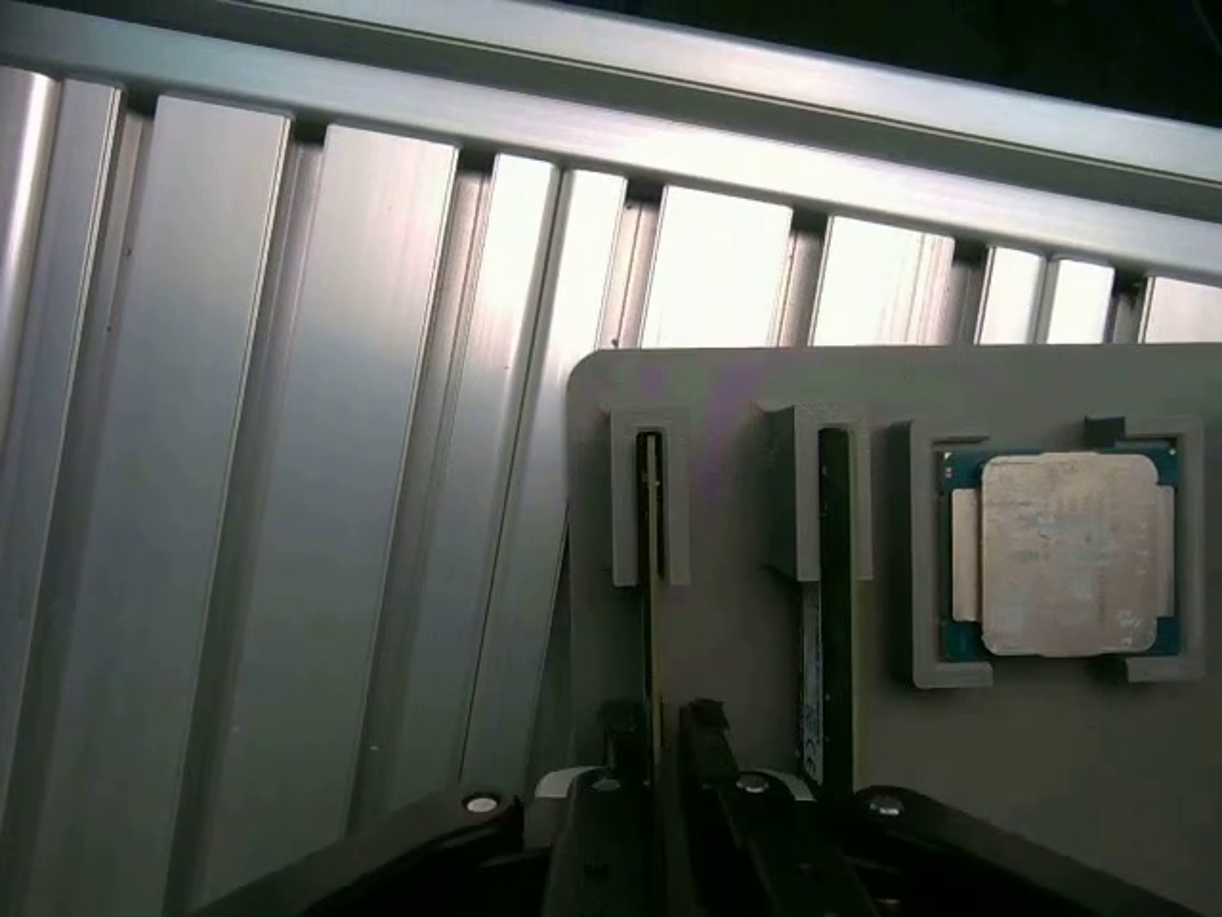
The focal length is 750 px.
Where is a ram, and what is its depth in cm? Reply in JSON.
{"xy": [650, 612], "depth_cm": 15.3}
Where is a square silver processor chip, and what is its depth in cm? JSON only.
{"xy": [1054, 554], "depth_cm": 15.8}
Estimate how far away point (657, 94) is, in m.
0.179
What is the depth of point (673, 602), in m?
0.171
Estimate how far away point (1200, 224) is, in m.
0.182
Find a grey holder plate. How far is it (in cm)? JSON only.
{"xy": [726, 633], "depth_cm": 17.1}
